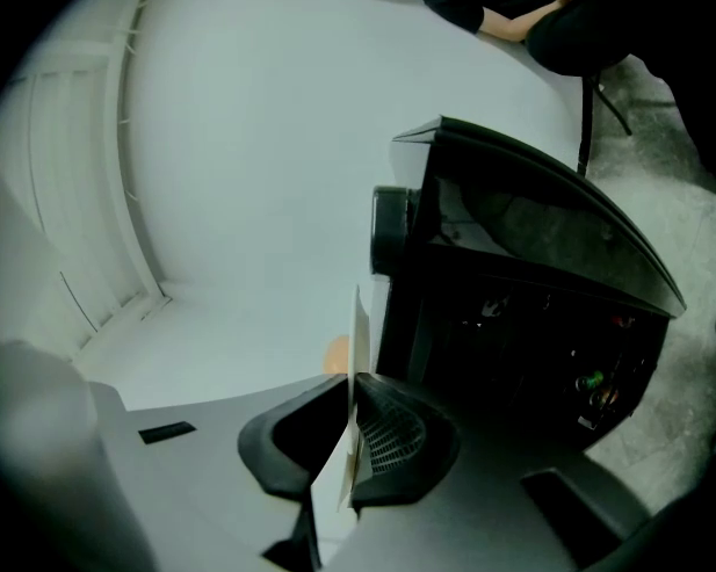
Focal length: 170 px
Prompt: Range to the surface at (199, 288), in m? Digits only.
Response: 0.978

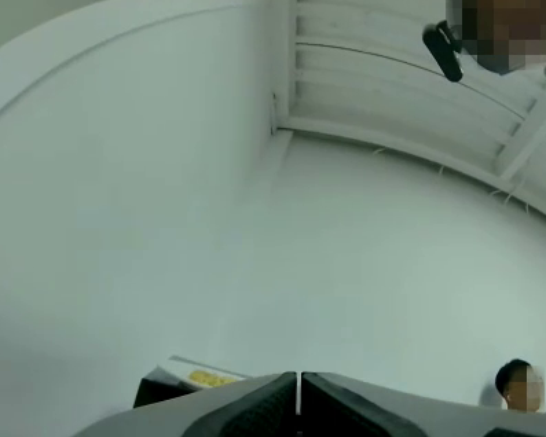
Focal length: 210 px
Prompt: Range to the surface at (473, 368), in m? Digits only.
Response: 0.606

